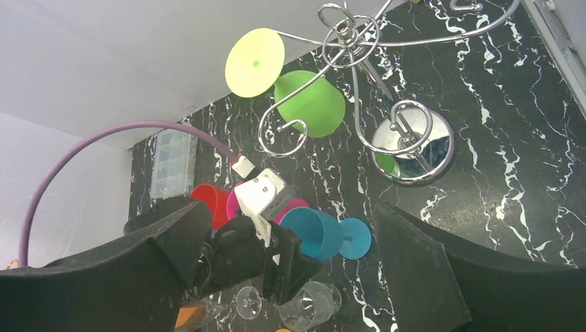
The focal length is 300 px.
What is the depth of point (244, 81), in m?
0.315
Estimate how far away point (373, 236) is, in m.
0.542
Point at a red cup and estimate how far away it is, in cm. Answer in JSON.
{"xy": [206, 193], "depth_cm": 57.8}
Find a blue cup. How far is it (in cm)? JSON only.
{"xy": [312, 224], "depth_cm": 46.4}
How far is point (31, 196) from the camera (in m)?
0.800
